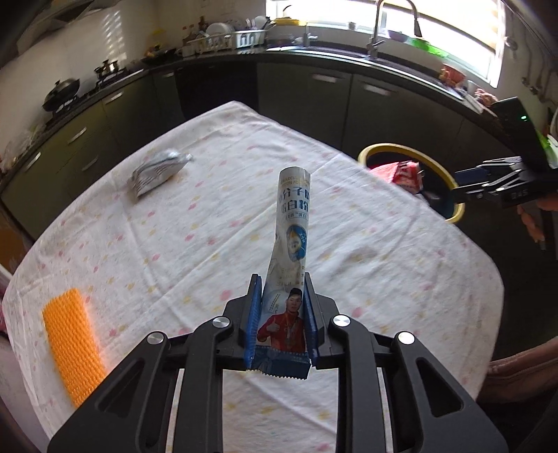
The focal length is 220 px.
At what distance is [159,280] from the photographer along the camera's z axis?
6.93 inches

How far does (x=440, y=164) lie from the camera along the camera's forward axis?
58.1 centimetres

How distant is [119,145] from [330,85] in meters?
1.295

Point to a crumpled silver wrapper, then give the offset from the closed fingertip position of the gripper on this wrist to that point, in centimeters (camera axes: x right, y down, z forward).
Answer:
(157, 170), offset (-15.9, -11.3, 11.5)

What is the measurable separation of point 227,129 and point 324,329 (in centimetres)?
35.1

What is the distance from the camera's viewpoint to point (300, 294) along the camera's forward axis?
9.5 cm

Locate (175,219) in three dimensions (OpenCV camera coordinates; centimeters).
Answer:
(-11.2, -1.1, 22.0)

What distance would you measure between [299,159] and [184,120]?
49.45 inches

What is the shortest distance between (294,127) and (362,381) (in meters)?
0.932

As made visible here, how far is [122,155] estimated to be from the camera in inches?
43.26

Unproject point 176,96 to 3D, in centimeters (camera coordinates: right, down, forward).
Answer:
(-61.5, -82.5, 102.9)

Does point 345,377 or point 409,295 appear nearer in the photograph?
point 345,377

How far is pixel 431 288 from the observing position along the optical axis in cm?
16.5

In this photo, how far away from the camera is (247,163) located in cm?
27.6

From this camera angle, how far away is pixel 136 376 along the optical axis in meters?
0.047

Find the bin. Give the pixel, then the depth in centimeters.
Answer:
(408,150), 39.5 centimeters

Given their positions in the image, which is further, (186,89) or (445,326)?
(186,89)

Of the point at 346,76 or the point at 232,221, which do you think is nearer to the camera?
the point at 232,221

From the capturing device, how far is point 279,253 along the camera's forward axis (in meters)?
0.108

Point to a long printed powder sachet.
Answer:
[291,240]
